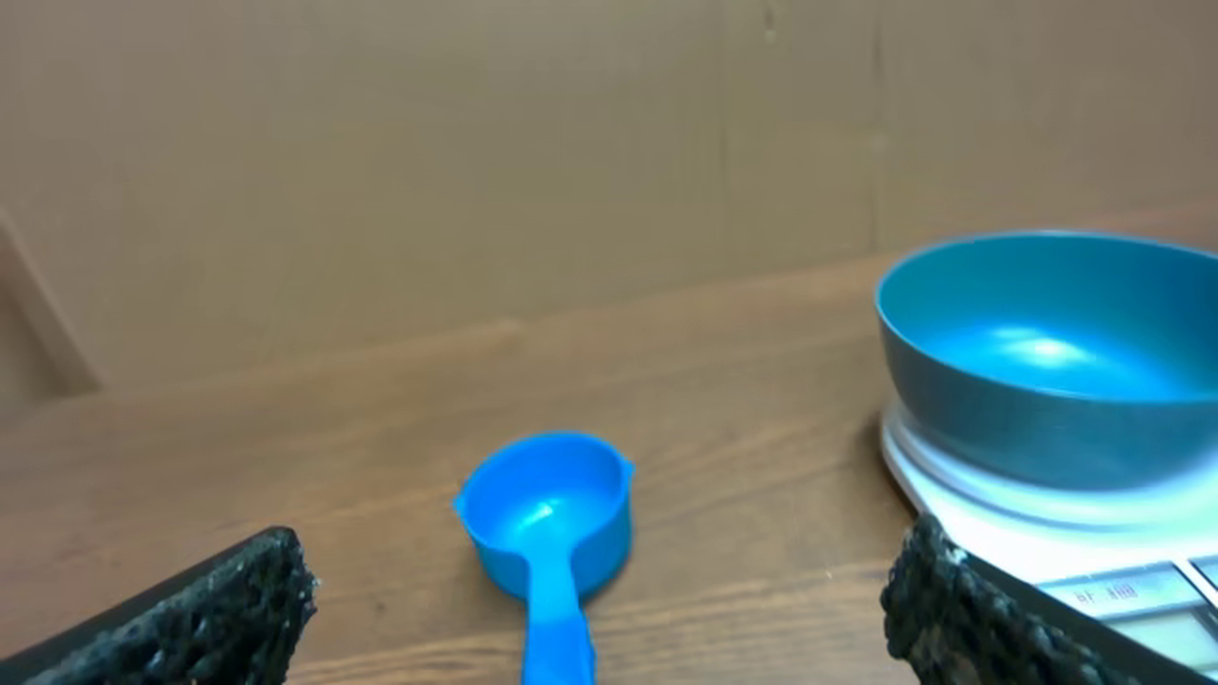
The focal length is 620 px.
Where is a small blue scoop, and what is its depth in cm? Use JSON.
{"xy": [543, 501], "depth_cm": 36.1}
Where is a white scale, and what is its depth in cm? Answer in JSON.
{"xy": [1114, 550], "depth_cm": 25.9}
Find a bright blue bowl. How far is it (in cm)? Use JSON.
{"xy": [1051, 324], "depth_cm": 35.7}
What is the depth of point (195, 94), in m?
0.525
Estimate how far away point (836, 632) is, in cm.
27.1
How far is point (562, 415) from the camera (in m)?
0.458
